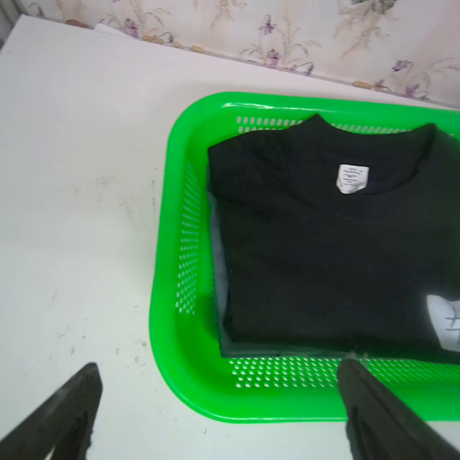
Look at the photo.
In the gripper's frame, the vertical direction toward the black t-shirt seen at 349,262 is down.
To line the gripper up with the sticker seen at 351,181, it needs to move 14.4 centimeters right.
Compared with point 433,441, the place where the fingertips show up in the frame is higher.
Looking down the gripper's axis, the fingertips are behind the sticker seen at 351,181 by 21.7 centimeters.
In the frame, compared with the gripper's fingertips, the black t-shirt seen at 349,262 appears higher.
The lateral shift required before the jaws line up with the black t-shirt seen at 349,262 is 13.0 centimeters right.
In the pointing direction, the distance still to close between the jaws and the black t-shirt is 16.1 centimeters.
